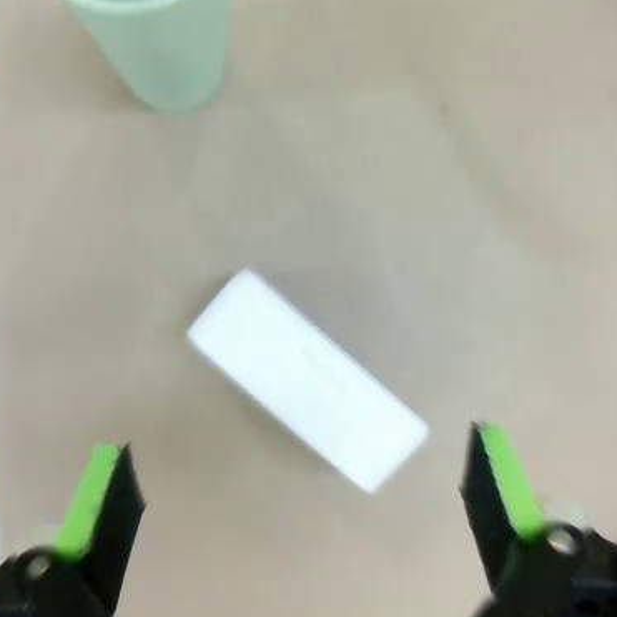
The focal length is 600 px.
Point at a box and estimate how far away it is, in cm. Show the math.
Pixel: (305, 380)
Edge pixels: (213, 299), (401, 466)
Size in pixels = sqrt((401 - 213)^2 + (466 - 299)^2) = 251 px
Real size: about 13.4 cm
Distance = focal length * real size / size in pixels = 600 * 13.4 / 251 = 32.0 cm
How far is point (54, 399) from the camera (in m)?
0.38
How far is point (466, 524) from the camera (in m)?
0.37
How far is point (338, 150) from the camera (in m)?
0.39
